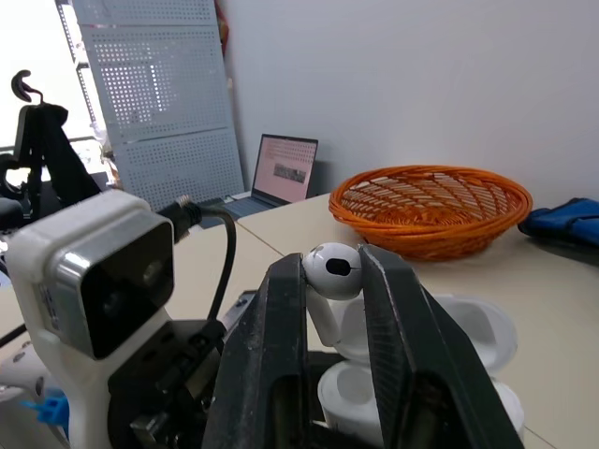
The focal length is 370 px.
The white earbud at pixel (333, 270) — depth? 9.7 cm.
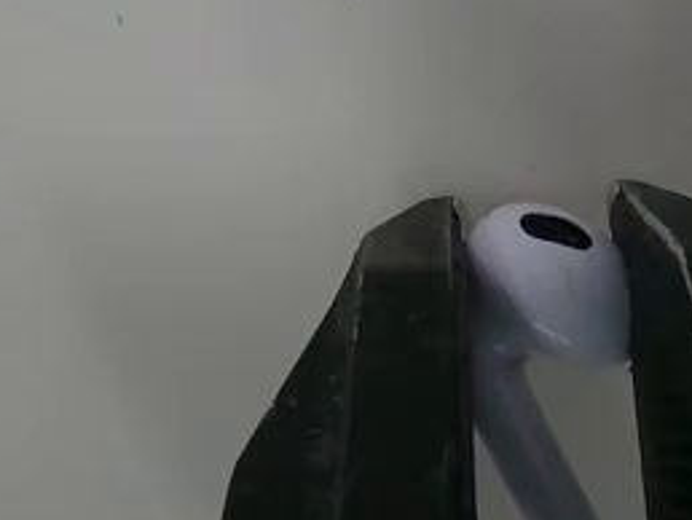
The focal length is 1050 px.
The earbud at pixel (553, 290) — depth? 9.4 cm.
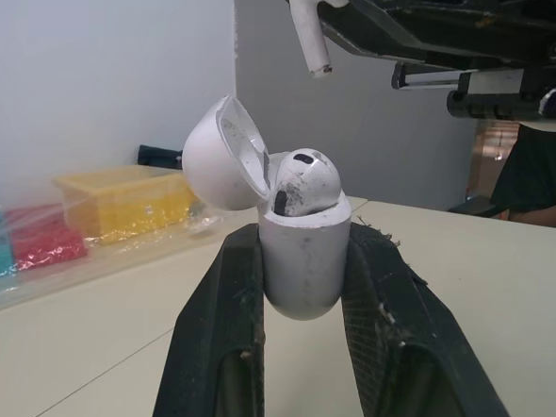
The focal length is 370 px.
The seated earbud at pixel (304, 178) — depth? 7.4 cm.
